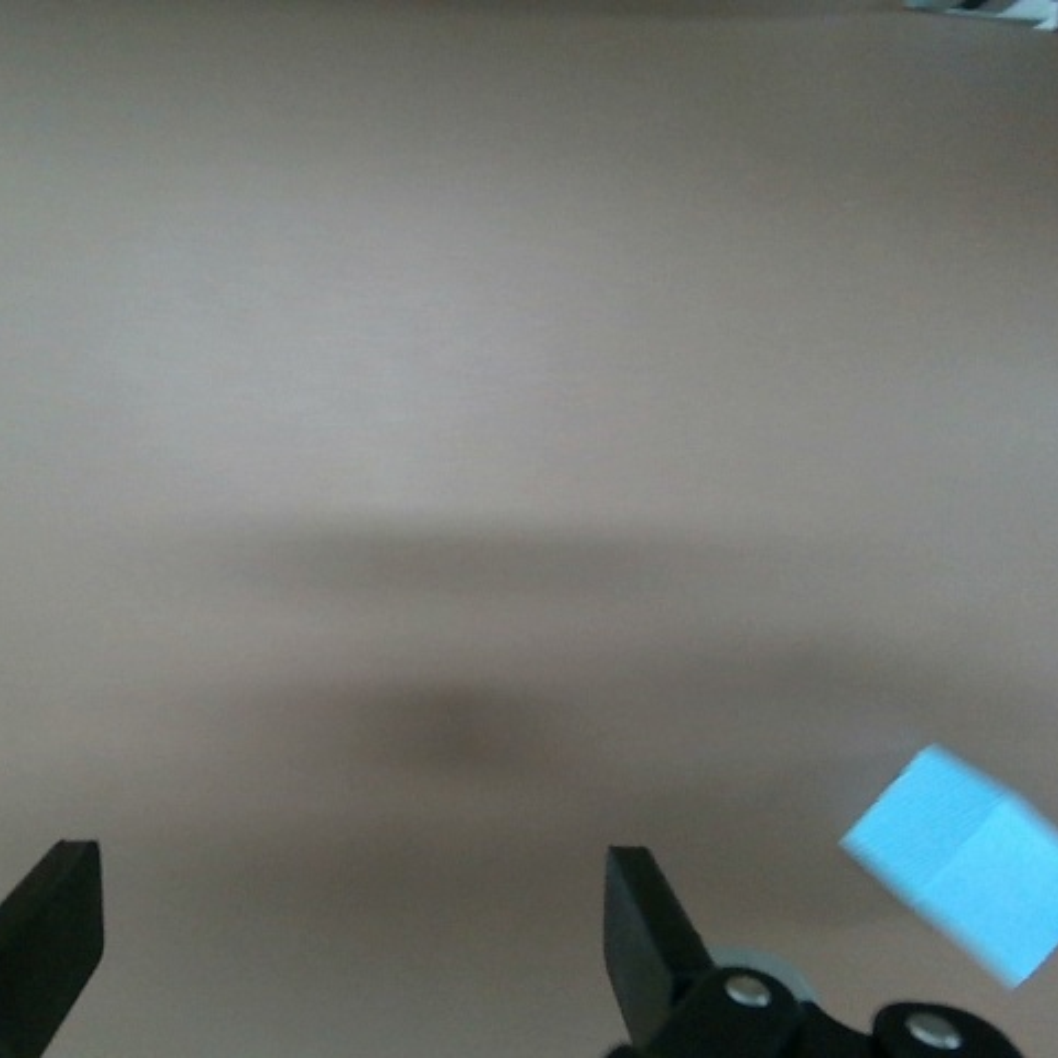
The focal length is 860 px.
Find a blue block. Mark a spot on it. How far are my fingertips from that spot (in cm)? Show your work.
Where the fingertips would meet: pixel (356, 861), depth ≈ 16.4 cm
Blue block: pixel (948, 838), depth ≈ 37.1 cm
Ahead = object depth - fingertip depth = 37.1 - 16.4 = 20.7 cm
Right of the fingertips ≈ 24.6 cm
Down from the fingertips ≈ 6.9 cm
Distance = √(ahead² + right² + down²) = √(20.7² + 24.6² + 6.9²) = 32.9 cm
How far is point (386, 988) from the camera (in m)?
0.421
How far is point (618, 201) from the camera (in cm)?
37.5
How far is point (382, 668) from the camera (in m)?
0.401
